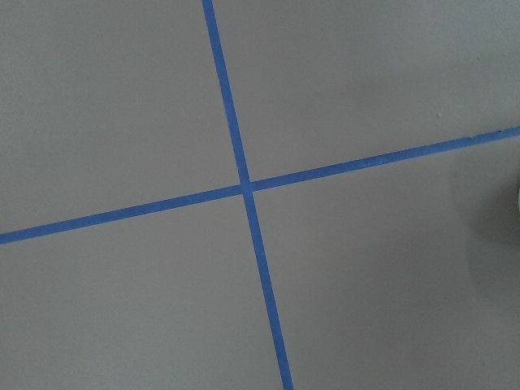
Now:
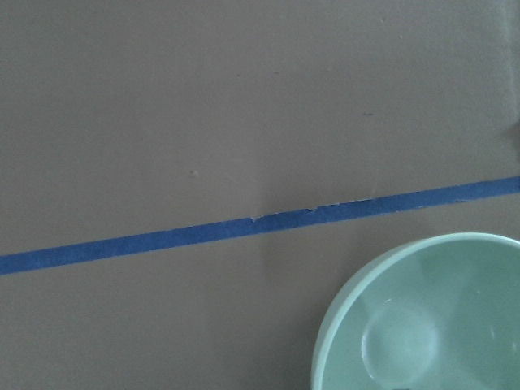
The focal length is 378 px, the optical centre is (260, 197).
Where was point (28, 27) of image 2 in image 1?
[357, 40]
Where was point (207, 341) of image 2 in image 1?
[453, 202]
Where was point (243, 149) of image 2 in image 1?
[468, 98]
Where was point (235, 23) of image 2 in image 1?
[461, 32]
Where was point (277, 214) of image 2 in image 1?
[487, 133]
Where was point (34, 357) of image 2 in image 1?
[366, 210]
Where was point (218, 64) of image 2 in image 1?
[453, 54]
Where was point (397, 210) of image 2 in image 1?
out of view
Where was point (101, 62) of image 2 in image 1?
[394, 56]
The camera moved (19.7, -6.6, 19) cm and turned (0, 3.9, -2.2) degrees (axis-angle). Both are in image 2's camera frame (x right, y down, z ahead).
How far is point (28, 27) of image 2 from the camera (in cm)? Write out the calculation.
Match in image 1: (357, 40)
Lens distortion: small
With the camera's turn undone = (357, 40) rotated by (0, -3.9, 2.2) degrees = (336, 46)
Parallax in x = 336 - 28 = 308 px
Pixels from centre = 336 - 260 = 76 px
Depth = (focal length · move right - pixels from centre · move ahead) / parallax = (378 · 19.7 - 76 · 19) / 308 = (7446.6 - 1444) / 308 = 6002.6 / 308 = 19.5 cm
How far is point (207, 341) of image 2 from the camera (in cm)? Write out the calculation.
Match in image 1: (453, 202)
Lens distortion: small
With the camera's turn undone = (453, 202) rotated by (0, -3.9, 2.2) degrees = (421, 209)
Parallax in x = 421 - 207 = 214 px
Pixels from centre = 421 - 260 = 161 px
Depth = (focal length · move right - pixels from centre · move ahead) / parallax = (378 · 19.7 - 161 · 19) / 214 = (7446.6 - 3059) / 214 = 4387.6 / 214 = 20.5 cm
